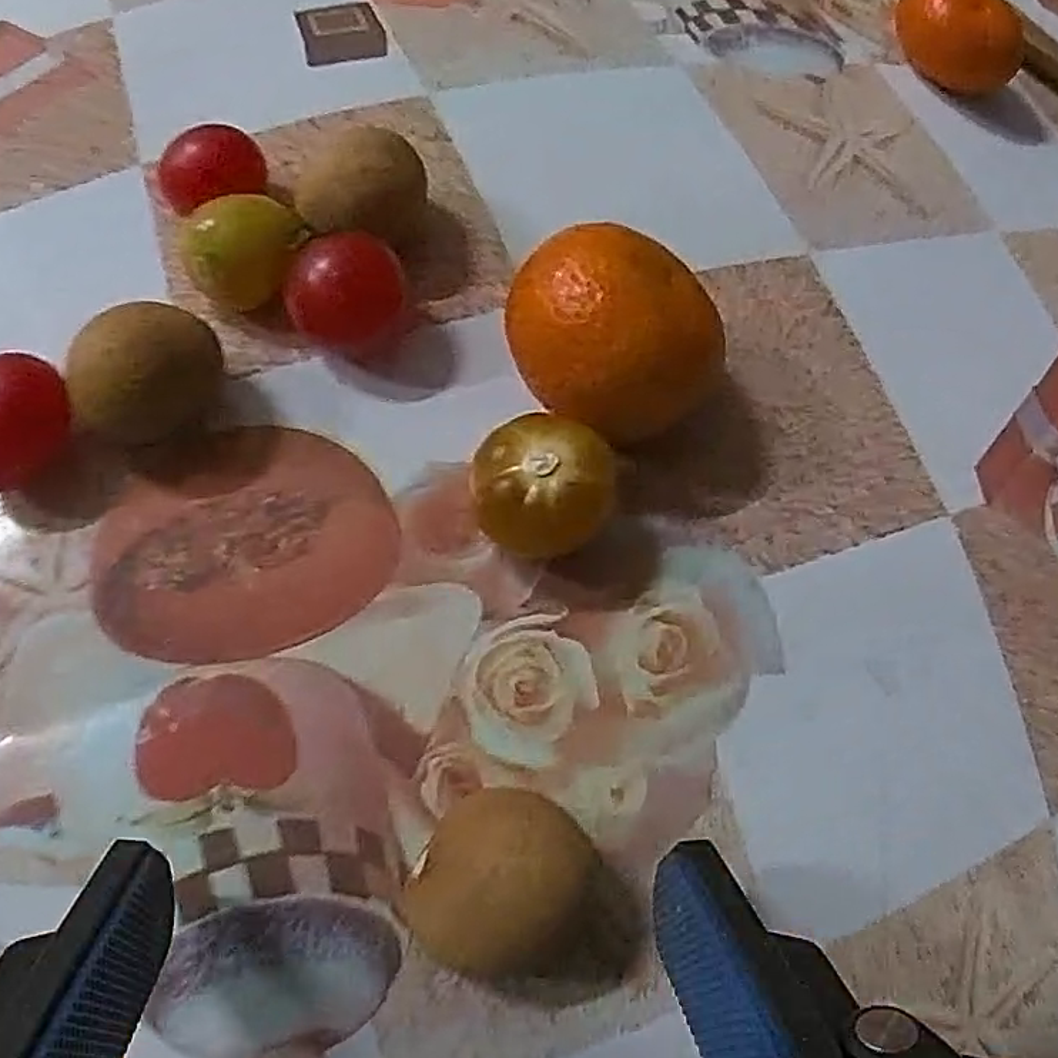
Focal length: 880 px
Question: As seen in the photo, which lies farther from the camera: the kiwi or the patterned table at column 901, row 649?
A) the kiwi
B) the patterned table
Answer: B) the patterned table

Question: Planning a pinch grasp on the kiwi: how wide is it?
Answer: 2.3 centimetres.

